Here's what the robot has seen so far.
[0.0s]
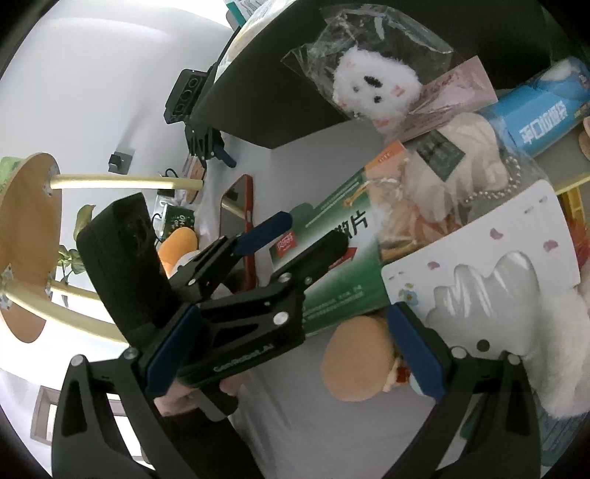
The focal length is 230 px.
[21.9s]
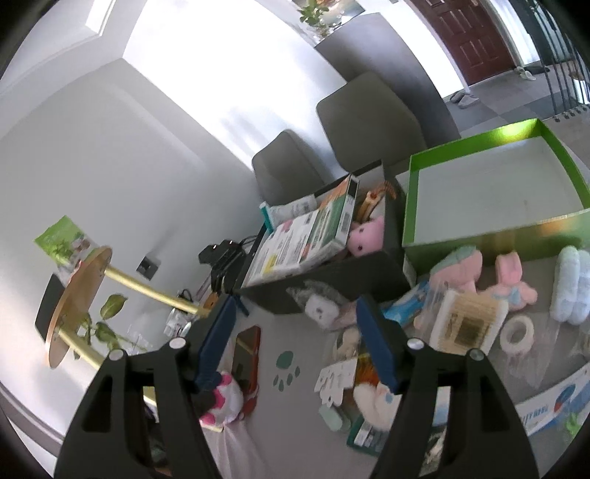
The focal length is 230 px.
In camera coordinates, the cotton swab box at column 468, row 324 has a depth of 161 millimeters.
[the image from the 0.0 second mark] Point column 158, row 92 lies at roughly 662 millimeters from the camera.
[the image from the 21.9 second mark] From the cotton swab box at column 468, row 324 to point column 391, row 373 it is 171 millimeters.
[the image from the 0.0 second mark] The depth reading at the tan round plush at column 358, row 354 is 114 millimeters.
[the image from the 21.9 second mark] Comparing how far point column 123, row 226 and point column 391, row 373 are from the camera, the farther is point column 123, row 226.
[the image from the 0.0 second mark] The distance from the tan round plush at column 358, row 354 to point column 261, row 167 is 253 millimeters.
